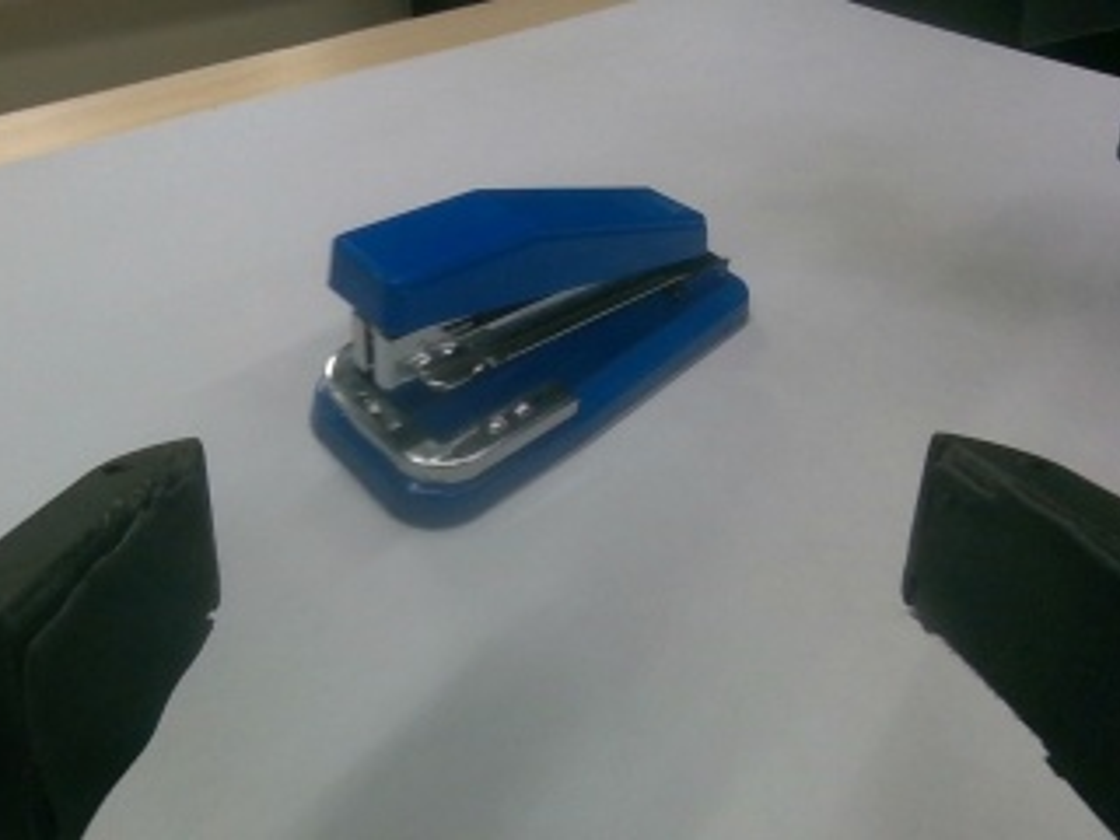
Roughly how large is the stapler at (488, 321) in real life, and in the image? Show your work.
Actual span ≈ 11.5 cm
Endpoints: (318, 435), (671, 200)
Apparent span = √((671 − 318)² + (435 − 200)²) = 424 px
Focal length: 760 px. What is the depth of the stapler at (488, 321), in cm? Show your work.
Distance from the camera = focal length × actual span ÷ apparent span = 760 × 11.5 ÷ 424 = 20.6 cm
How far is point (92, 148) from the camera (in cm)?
29.8
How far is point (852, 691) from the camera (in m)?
0.153
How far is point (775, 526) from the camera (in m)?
0.181
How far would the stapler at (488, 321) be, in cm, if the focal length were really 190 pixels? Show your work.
Distance from the camera = focal length × actual span ÷ apparent span = 190 × 11.5 ÷ 424 = 5.2 cm
